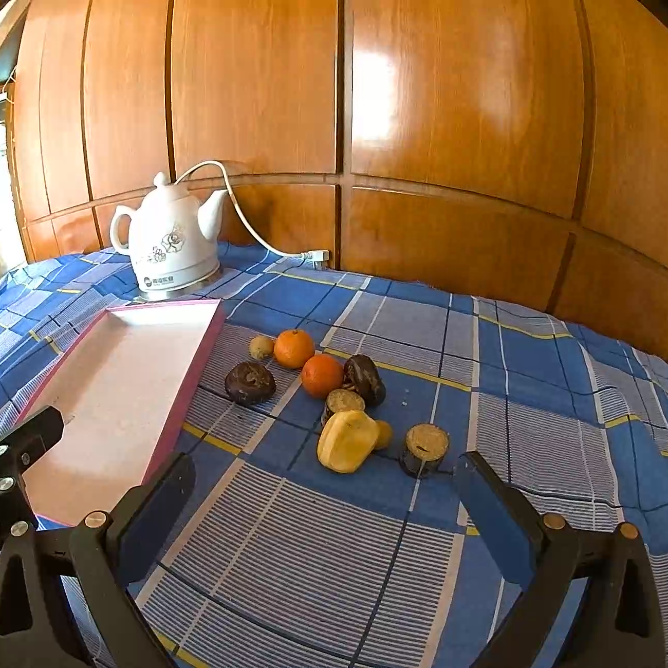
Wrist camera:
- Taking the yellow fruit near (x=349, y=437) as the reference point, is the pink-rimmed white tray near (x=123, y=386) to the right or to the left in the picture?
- left
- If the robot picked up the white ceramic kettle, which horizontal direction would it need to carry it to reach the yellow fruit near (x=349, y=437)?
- right
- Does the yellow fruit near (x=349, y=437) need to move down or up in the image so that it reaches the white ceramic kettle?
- up
